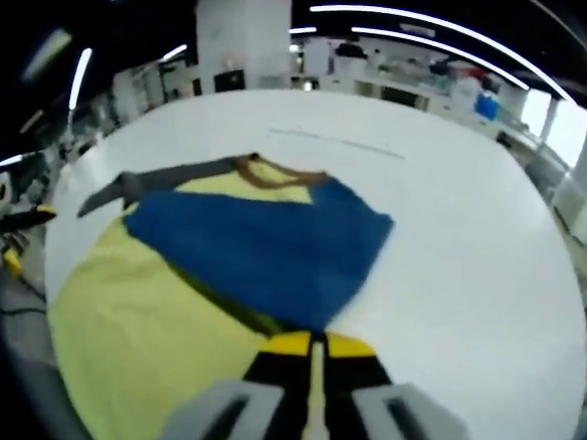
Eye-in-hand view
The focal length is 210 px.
### Is it the surface at <168, 358> or the surface at <246, 99> that's closer to the camera?
The surface at <168, 358>

### What depth does the camera see the surface at <196, 390> at, in mm?
101 mm

### Quick one: depth of the surface at <383, 69>, in mm?
3833 mm

